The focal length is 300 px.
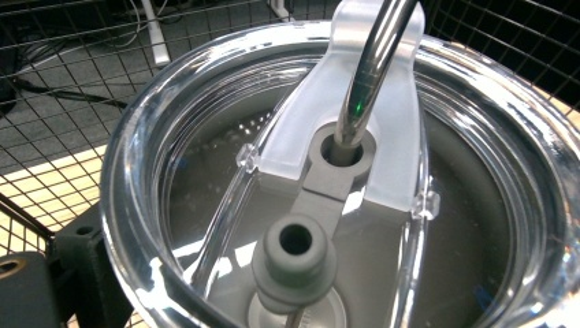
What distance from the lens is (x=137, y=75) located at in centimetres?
142.6

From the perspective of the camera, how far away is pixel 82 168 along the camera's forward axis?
0.273 meters

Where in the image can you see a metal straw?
(374, 62)

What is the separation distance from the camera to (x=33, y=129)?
3.810 ft

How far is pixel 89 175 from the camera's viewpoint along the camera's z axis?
271mm

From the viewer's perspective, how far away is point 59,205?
251mm

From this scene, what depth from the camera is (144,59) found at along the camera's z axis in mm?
1495

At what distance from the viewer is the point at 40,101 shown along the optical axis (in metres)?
1.261

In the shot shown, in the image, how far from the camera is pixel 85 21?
1437mm

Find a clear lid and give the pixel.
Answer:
(479,170)
